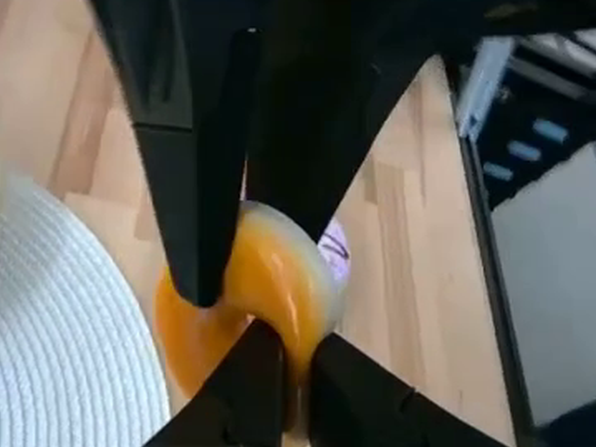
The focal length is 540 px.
Q: Estimate the distance from the camera to the spot at <406, 303>. [cm]
A: 38.7 centimetres
Q: Estimate the distance from the camera to the spot at <158, 98>. [cm]
A: 9.0 centimetres
Q: Estimate the distance from the camera to the spot at <413, 313>. [cm]
A: 38.5 centimetres
Q: Estimate the distance from the camera to the spot at <384, 338>. [cm]
A: 36.2 centimetres
